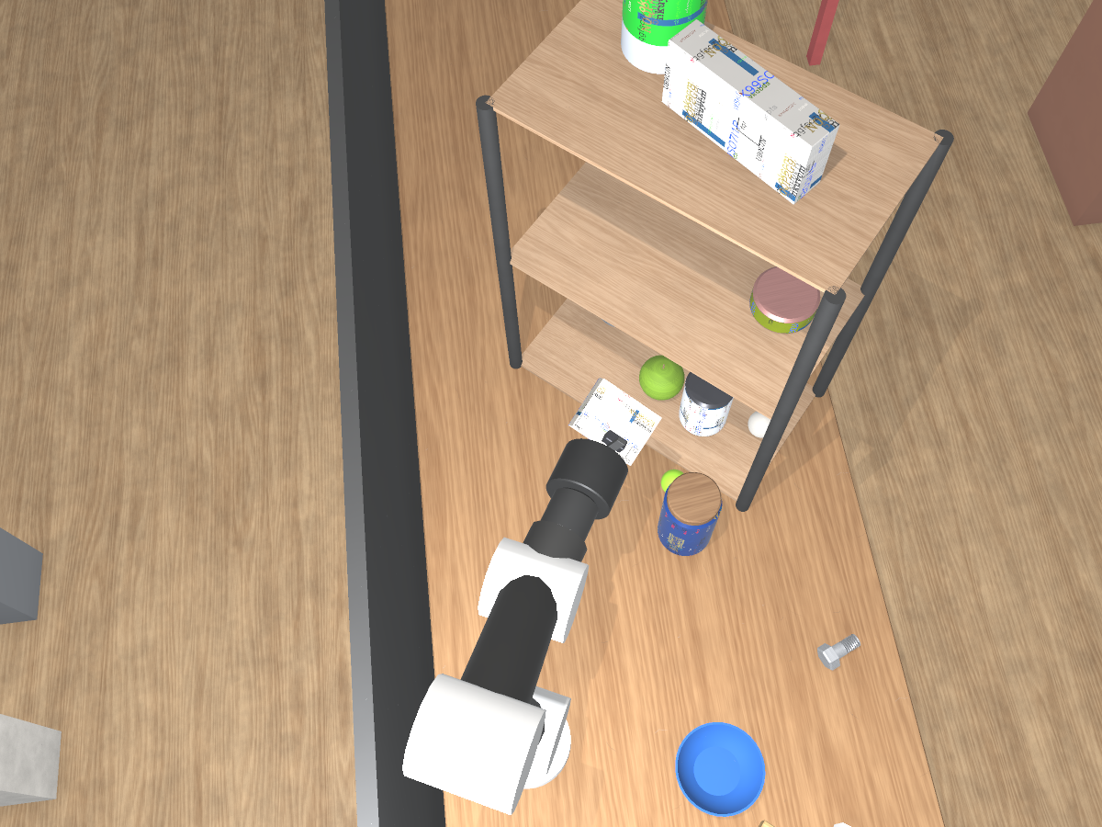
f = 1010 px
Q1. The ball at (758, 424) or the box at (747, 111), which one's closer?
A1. The box

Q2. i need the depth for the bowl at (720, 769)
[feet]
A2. Around 4.5 feet

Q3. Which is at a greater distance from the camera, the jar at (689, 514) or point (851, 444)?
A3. Point (851, 444)

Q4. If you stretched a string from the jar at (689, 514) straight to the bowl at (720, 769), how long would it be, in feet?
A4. Around 1.1 feet

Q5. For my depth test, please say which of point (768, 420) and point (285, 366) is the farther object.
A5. Point (285, 366)

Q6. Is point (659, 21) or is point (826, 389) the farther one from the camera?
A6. Point (826, 389)

